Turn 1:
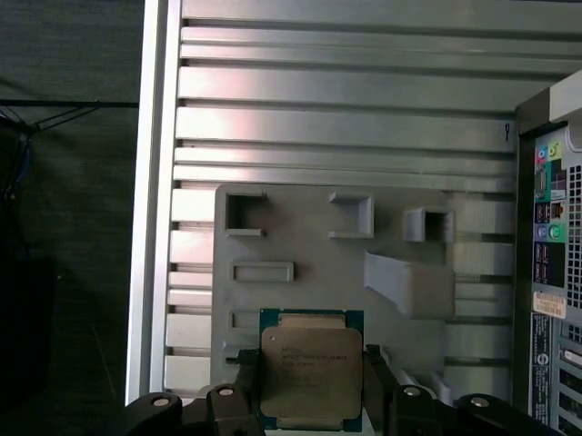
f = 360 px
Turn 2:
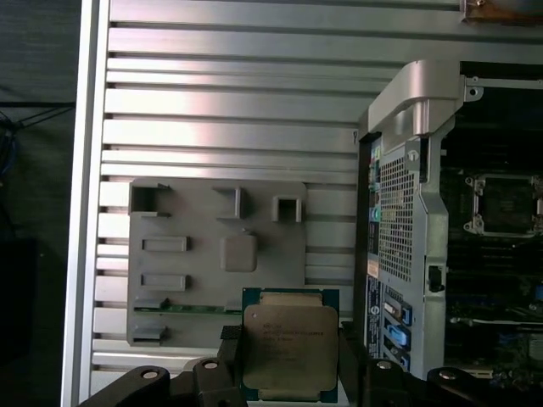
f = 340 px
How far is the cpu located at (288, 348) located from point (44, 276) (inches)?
~56.6in

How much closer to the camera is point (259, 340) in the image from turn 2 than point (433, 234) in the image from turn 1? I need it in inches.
6.9in

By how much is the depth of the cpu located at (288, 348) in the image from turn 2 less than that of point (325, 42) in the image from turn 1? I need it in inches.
7.9in

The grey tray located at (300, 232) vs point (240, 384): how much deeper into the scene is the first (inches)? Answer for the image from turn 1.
~8.5in

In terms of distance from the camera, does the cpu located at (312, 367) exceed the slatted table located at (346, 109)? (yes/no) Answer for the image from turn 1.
no

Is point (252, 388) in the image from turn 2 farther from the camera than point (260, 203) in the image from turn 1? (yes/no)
no

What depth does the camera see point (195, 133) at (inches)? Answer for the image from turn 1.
~13.7in

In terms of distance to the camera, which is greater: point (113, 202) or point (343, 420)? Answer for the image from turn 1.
point (113, 202)

